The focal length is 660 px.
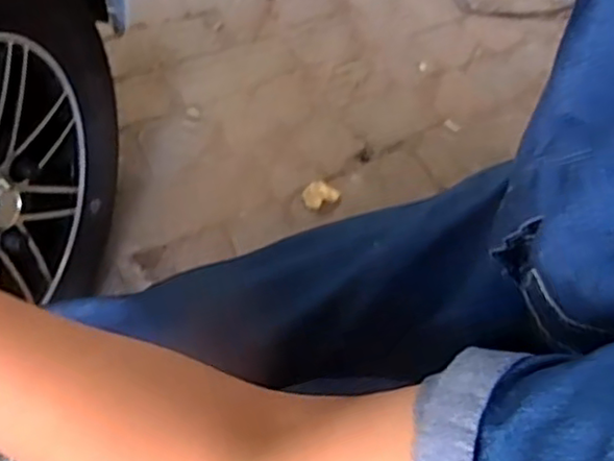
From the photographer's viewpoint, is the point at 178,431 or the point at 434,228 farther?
the point at 434,228

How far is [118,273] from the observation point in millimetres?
946

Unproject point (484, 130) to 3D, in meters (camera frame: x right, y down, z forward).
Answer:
(0.290, -0.163, 1.070)

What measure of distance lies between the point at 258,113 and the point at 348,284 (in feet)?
2.408

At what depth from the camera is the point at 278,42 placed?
4.032ft

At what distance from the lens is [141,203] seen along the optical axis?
101.0 centimetres

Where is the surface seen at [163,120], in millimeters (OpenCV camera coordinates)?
(-240, -184, 1100)

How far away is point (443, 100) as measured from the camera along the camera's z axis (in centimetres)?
112.1

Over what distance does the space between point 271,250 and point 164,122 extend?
0.711 meters

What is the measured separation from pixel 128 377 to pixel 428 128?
0.869 meters

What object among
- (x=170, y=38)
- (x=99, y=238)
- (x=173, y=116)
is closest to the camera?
(x=99, y=238)

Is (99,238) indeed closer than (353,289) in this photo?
No

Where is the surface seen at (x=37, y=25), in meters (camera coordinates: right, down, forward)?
(-0.280, -0.213, 0.681)

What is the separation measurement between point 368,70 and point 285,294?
2.745 feet

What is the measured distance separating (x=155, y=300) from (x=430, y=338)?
175 mm

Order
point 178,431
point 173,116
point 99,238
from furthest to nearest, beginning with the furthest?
point 173,116 > point 99,238 > point 178,431

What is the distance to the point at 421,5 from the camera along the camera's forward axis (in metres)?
1.272

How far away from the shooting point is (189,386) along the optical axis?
28.7 centimetres

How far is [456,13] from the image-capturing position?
4.097 ft

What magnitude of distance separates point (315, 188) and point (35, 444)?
0.753 m

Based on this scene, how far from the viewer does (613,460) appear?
0.576ft

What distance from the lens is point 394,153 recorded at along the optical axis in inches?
41.20

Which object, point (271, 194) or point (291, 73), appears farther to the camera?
point (291, 73)
